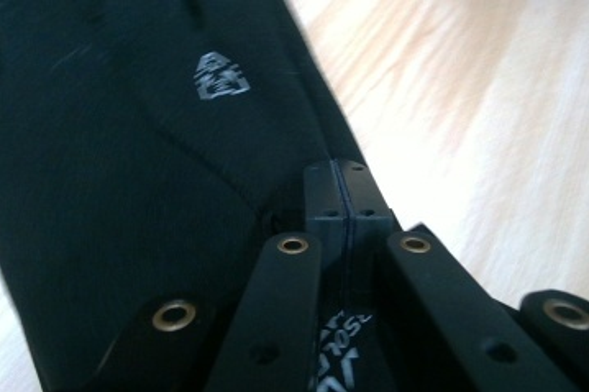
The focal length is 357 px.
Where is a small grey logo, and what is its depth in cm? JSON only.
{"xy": [222, 76], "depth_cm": 11.0}
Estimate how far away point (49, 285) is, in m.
0.09
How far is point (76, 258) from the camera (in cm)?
8.9
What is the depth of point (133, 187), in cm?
9.7
